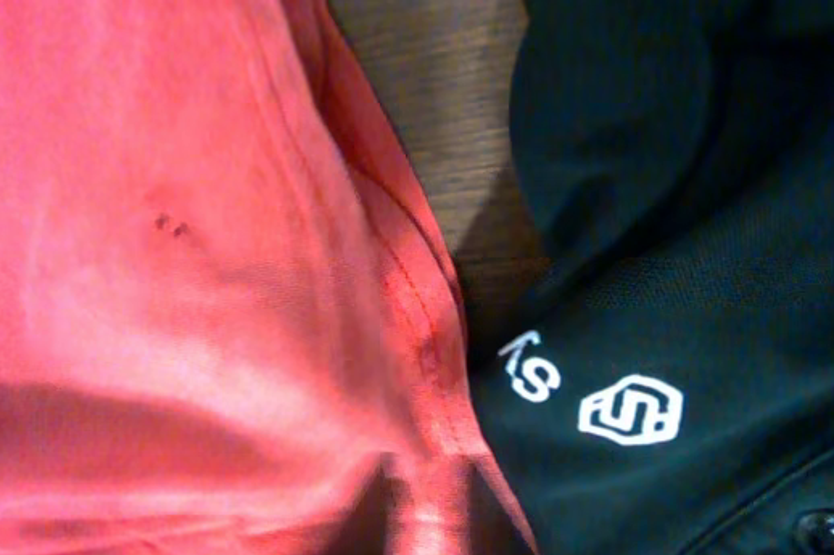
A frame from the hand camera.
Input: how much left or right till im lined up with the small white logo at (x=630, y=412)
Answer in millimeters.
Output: right by 47
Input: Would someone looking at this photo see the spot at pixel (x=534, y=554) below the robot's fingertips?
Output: yes
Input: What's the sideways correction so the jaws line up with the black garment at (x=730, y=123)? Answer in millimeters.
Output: right by 59
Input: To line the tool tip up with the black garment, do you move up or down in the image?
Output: up
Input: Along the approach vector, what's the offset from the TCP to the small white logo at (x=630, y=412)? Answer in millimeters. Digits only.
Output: 26
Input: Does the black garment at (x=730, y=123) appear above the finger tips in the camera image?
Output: yes
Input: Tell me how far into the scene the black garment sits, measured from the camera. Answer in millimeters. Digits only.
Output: 101
